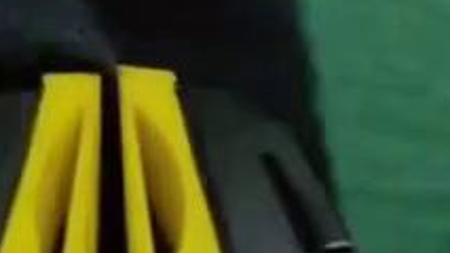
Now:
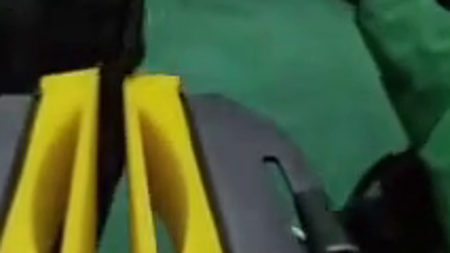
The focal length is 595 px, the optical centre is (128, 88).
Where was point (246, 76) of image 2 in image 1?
out of view
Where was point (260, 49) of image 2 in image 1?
out of view
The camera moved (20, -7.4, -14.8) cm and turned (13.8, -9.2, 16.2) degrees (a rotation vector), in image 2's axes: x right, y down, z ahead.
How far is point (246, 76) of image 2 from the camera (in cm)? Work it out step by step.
In image 1: out of view, so can't triangulate
Depth by eye: about 49.9 cm
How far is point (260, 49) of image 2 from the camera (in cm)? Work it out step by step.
In image 1: out of view, so can't triangulate
Depth by eye: about 51.8 cm
